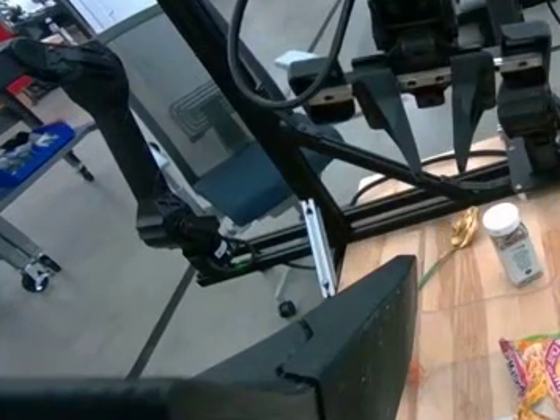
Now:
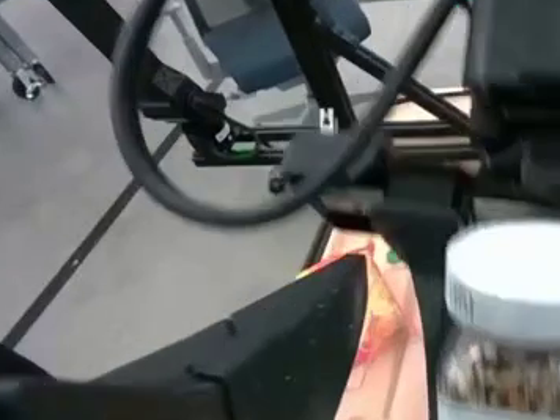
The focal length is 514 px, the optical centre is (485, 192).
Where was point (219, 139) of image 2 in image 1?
[218, 255]
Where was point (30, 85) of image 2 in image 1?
[39, 277]
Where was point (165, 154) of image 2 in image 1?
[177, 305]
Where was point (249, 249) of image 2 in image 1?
hidden
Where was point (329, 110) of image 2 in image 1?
[309, 201]
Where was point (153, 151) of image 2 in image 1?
[163, 308]
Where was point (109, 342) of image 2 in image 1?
out of view
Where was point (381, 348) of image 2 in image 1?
hidden
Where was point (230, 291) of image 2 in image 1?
out of view
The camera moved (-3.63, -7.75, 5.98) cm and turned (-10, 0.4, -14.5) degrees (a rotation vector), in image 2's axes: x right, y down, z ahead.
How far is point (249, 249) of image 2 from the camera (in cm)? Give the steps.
Same point in image 1: hidden, so can't triangulate
Depth ~ 181.9 cm
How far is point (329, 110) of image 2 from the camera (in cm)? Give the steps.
Same point in image 1: (309, 201)
Lens distortion: small
With the camera's turn undone = (309, 201) rotated by (10, -0.4, 14.5) degrees = (316, 65)
Parallax in y = 65 - 110 = -45 px
Pixels from centre = 65 - 192 = -127 px
Depth = (focal length * move down - pixels from centre * move ahead) / parallax = (514 * (-7.75) - (-127) * 5.98) / (-45) = (-3983.5 - (-759.46)) / (-45) = -3224.04 / (-45) = 71.6 cm
